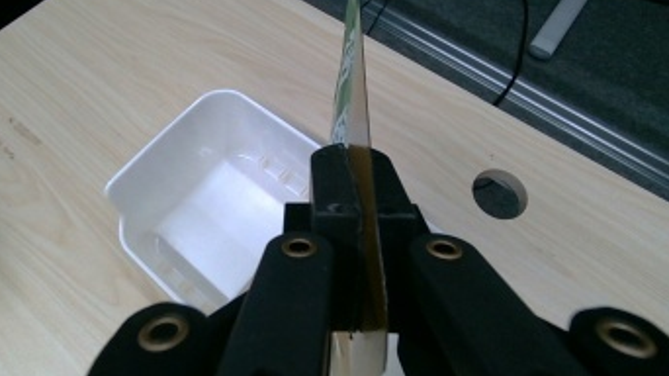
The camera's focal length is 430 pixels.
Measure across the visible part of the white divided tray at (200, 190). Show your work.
True size ≈ 15.7 cm
Edge pixels: (151, 273), (266, 109)
Size in the image = √((266 − 151)² + (273 − 109)²) = 200 px
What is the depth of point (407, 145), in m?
0.416
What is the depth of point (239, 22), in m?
0.496
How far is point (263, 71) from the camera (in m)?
0.462
